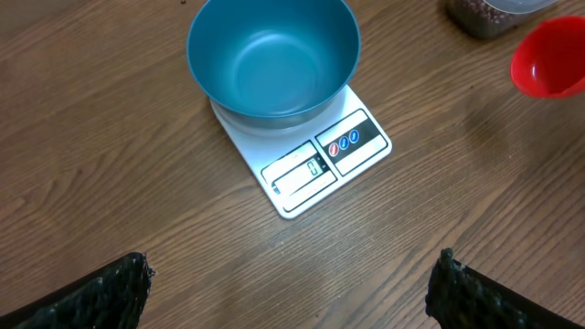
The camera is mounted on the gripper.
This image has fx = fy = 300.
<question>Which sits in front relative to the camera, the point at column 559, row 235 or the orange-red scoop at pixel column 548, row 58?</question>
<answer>Measured from the camera, the closer of the point at column 559, row 235 and the orange-red scoop at pixel column 548, row 58 is the orange-red scoop at pixel column 548, row 58.</answer>
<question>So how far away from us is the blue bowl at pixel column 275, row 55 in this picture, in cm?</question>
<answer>The blue bowl at pixel column 275, row 55 sits 34.7 cm from the camera.</answer>
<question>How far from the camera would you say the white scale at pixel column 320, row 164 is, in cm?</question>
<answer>Along the camera's viewing axis, the white scale at pixel column 320, row 164 is 33.0 cm out.</answer>
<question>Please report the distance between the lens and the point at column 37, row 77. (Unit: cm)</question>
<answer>The camera is separated from the point at column 37, row 77 by 39.6 cm.</answer>
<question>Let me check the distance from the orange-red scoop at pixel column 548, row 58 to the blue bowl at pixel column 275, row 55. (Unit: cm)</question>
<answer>The segment joining the orange-red scoop at pixel column 548, row 58 and the blue bowl at pixel column 275, row 55 has a length of 26.4 cm.</answer>
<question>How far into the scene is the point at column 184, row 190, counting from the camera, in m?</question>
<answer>The point at column 184, row 190 appears at a camera distance of 0.342 m.</answer>
